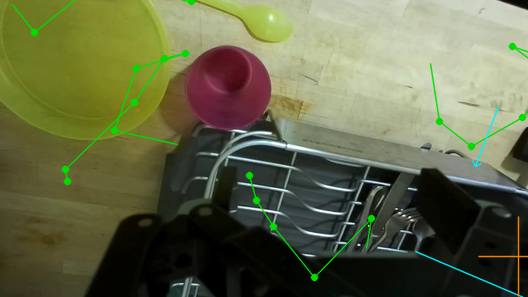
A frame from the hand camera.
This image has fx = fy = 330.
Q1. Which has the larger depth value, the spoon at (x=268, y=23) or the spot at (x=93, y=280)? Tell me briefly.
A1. The spoon at (x=268, y=23), I'd say.

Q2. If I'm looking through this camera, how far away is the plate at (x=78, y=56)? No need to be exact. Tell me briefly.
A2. 14 in.

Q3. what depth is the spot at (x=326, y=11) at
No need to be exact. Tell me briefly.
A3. Roughly 14 in from the viewpoint.

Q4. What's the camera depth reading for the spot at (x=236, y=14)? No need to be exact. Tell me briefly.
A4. Maybe 14 in.

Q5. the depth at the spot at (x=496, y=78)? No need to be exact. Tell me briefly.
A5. Depth: 16 in.

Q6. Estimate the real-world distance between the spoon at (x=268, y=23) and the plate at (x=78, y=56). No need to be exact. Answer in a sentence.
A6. I'd say 8 in.

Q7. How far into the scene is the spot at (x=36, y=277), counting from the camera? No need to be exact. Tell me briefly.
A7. Roughly 18 in from the viewpoint.

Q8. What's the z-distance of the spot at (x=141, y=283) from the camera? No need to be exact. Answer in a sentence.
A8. I'd say 3 in.

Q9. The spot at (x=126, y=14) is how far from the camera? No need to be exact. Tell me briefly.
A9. Somewhere near 13 in.

